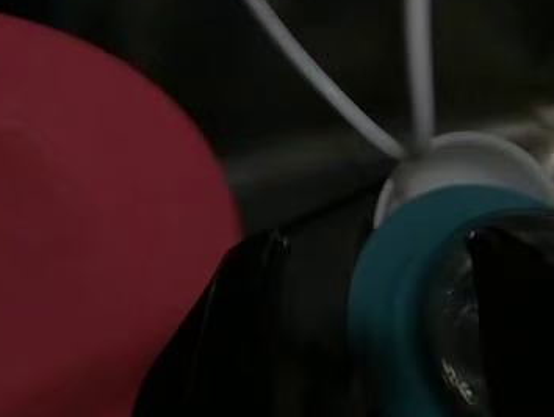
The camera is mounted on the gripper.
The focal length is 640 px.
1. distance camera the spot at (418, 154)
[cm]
36.0
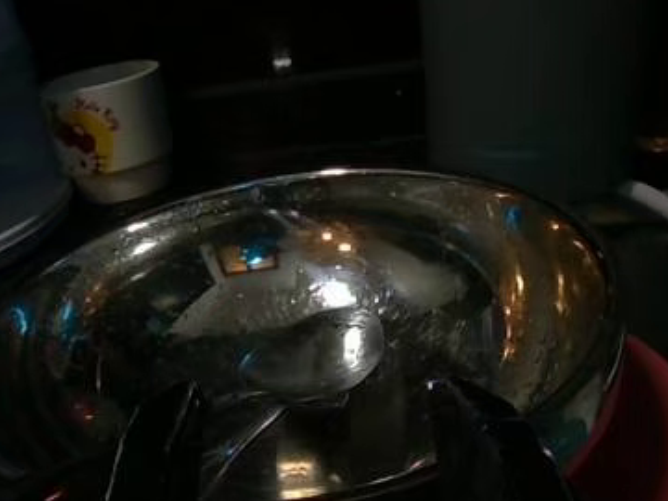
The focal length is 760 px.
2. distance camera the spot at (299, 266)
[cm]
24.2
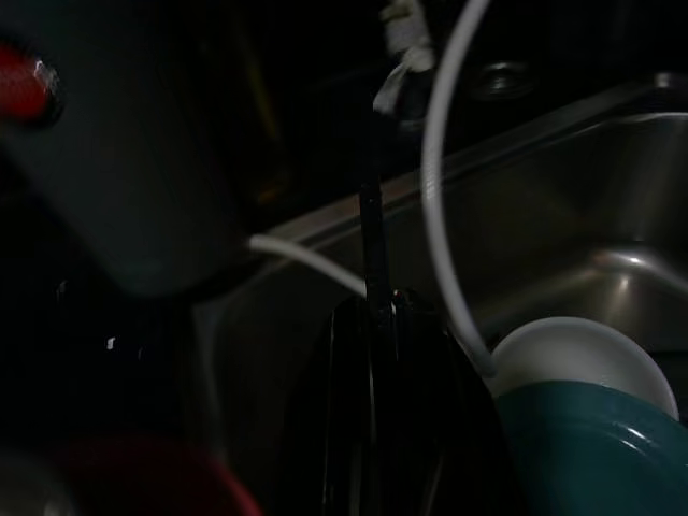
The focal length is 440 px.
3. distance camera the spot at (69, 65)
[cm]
21.4
